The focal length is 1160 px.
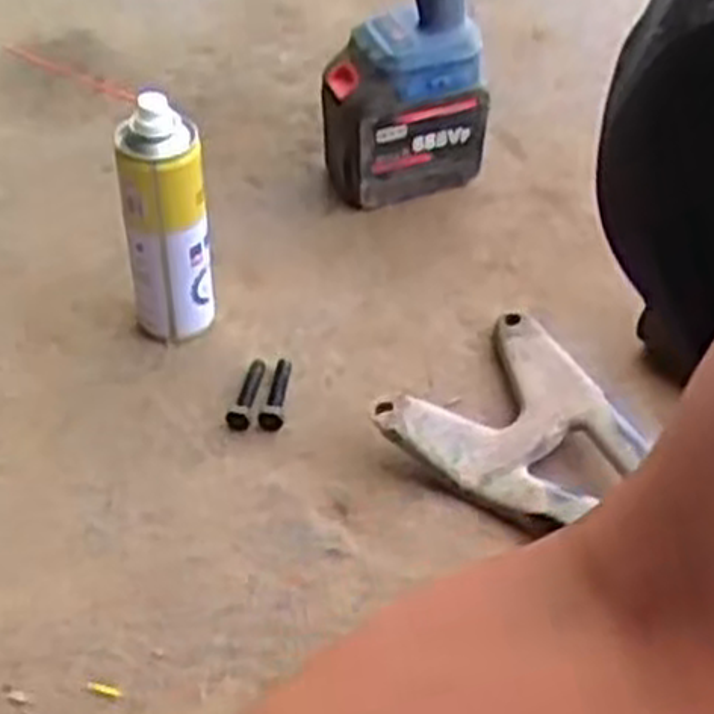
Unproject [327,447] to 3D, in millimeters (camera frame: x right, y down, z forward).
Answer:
(-19, 56, 726)

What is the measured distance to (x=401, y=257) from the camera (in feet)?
2.866

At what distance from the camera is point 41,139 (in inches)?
39.31

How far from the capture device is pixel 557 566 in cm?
29.9

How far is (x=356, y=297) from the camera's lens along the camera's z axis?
0.828 metres

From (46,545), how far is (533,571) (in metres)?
0.440

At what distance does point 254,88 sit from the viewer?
1.039 metres

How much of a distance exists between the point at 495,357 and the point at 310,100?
1.148 ft

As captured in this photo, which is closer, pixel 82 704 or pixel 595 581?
pixel 595 581

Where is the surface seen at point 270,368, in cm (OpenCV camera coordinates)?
(-5.8, 0.8, 76.7)

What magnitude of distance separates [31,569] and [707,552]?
0.481 meters

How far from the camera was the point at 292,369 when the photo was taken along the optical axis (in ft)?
2.519

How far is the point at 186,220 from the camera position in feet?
2.426

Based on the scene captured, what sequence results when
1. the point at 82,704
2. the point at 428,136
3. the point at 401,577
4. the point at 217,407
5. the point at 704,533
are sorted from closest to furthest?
1. the point at 704,533
2. the point at 82,704
3. the point at 401,577
4. the point at 217,407
5. the point at 428,136

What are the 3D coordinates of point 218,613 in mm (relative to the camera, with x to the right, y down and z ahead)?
(-76, 140, 630)

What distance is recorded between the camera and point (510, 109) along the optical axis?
1.002 meters

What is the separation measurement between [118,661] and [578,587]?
38.3 cm

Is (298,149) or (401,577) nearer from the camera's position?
(401,577)

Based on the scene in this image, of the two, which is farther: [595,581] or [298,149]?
[298,149]

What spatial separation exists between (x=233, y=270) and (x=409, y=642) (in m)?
0.575

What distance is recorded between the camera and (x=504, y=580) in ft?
1.000

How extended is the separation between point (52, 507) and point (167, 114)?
9.79 inches

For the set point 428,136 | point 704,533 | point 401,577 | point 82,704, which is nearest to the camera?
point 704,533
